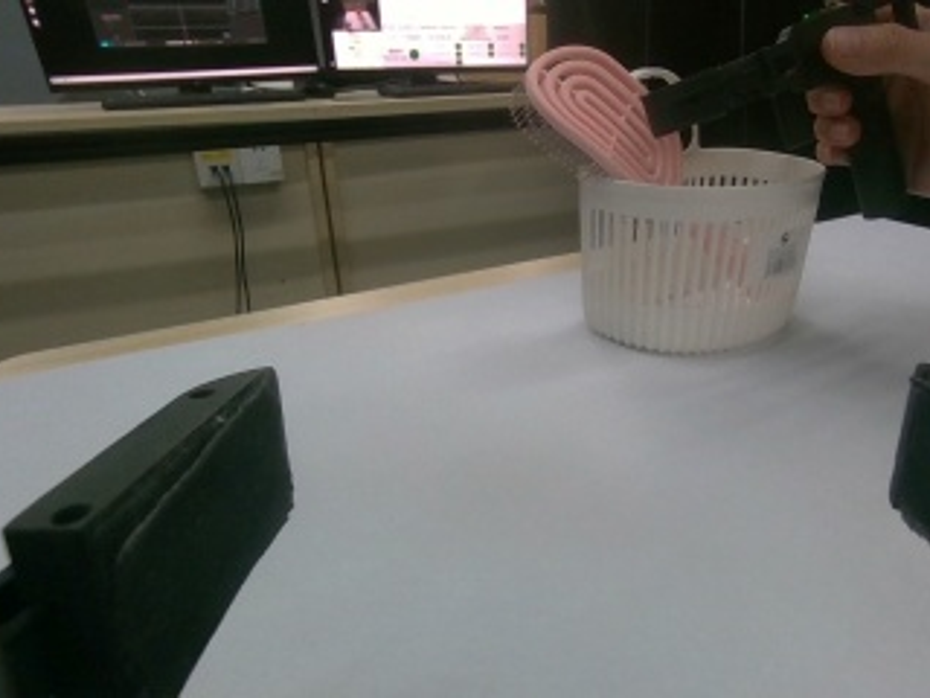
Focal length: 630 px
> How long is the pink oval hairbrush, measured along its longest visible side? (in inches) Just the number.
4.4
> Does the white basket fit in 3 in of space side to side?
no
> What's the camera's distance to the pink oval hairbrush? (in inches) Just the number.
14.0
